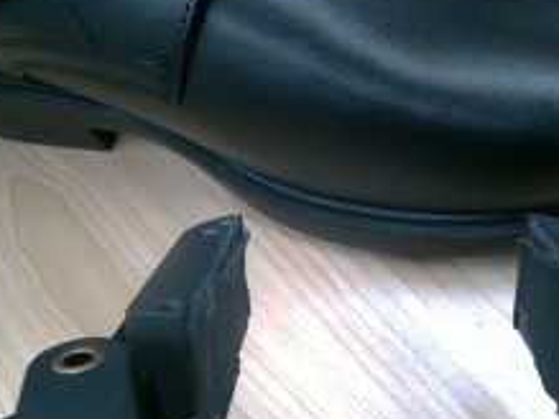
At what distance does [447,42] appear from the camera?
0.133m

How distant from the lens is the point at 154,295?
7.1 cm

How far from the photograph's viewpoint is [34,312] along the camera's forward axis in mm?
193

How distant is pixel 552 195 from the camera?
125 mm

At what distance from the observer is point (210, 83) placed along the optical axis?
15.2 cm

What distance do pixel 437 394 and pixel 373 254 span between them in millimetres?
46

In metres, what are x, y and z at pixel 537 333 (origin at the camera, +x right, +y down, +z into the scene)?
(0.044, 0.021, 0.091)

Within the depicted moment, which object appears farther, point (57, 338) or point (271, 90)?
point (57, 338)

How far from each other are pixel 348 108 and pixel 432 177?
0.028 m

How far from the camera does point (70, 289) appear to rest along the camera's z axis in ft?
0.637

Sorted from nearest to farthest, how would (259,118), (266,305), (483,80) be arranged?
(483,80) → (259,118) → (266,305)

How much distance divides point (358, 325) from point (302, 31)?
8.2 cm

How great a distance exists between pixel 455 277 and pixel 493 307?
1.4 cm

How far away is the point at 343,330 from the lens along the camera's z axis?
15.9cm

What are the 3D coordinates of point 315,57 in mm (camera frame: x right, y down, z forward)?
(9, -38, 138)

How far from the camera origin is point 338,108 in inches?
5.47

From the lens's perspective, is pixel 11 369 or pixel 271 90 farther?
pixel 11 369

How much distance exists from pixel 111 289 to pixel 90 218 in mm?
32

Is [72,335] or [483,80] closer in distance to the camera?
[483,80]

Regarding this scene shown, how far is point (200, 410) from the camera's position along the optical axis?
7.0cm

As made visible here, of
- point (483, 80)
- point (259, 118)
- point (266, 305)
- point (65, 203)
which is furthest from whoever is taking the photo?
point (65, 203)

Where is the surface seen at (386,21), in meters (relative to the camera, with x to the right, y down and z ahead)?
(0.027, -0.047, 0.137)
